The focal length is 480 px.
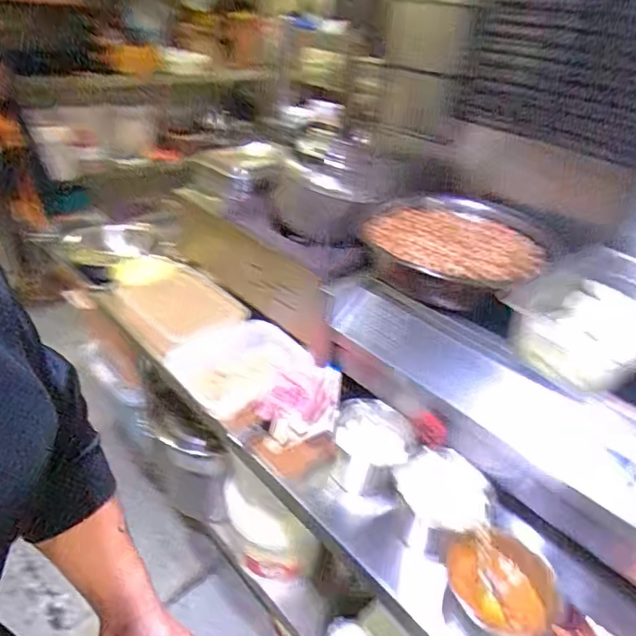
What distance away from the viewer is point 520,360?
711 mm

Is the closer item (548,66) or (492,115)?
(548,66)

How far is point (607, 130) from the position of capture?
815 millimetres

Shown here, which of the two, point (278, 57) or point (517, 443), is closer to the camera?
point (517, 443)

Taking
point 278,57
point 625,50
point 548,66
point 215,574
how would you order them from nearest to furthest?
point 625,50, point 548,66, point 215,574, point 278,57

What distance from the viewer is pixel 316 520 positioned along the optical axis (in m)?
0.769

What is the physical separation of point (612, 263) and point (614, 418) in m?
0.301

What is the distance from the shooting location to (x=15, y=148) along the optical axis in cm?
200.8

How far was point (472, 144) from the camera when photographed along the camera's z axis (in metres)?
1.053

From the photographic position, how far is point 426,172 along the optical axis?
4.092 ft

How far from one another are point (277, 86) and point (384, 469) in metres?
2.109

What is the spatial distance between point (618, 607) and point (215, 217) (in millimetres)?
1040

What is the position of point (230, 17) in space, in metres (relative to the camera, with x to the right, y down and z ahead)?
(-0.375, -1.285, 2.053)

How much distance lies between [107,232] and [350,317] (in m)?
0.968

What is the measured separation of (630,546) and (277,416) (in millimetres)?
554

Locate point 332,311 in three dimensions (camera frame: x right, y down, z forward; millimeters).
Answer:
(26, -12, 893)

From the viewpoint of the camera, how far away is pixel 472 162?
1117mm

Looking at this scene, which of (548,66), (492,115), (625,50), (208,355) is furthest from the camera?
(208,355)

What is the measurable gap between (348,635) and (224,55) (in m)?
2.404

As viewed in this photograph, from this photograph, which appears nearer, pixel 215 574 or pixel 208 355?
pixel 208 355

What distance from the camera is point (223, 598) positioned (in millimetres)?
1425

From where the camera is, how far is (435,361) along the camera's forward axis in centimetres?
79.0

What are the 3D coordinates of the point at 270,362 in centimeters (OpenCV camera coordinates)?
(-10.0, 9.4, 100.8)
